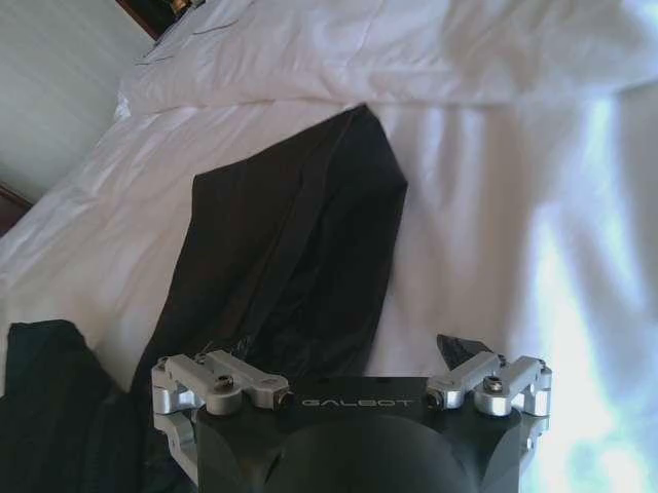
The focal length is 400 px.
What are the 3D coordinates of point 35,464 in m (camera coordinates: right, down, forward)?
(-0.222, 0.166, 0.307)

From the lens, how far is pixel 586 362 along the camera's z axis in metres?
0.174

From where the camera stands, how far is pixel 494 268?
220 millimetres

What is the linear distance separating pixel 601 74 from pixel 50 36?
3.651 m

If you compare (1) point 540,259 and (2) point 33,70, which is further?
(2) point 33,70

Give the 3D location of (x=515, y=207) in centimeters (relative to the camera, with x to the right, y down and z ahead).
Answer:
(10.9, -2.4, 22.9)

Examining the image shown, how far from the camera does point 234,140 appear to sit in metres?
0.549

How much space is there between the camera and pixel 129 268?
20.82 inches

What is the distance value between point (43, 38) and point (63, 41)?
0.379ft

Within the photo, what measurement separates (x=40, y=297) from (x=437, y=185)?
0.720 meters

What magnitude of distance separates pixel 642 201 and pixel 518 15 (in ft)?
0.558

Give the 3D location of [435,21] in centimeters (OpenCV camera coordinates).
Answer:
(9.9, -20.5, 35.8)

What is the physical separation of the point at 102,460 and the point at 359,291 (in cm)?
21.7

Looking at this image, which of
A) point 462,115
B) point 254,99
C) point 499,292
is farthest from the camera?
point 254,99

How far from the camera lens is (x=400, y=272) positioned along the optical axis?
0.858ft

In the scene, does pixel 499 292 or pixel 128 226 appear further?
pixel 128 226

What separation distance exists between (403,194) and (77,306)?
0.508 meters

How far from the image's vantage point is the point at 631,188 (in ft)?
0.643

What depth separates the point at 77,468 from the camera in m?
0.287

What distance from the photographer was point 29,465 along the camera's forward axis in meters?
0.309

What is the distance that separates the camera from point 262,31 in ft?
1.882

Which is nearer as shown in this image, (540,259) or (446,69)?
(540,259)

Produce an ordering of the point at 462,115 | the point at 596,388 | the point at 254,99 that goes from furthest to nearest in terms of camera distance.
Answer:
the point at 254,99, the point at 462,115, the point at 596,388
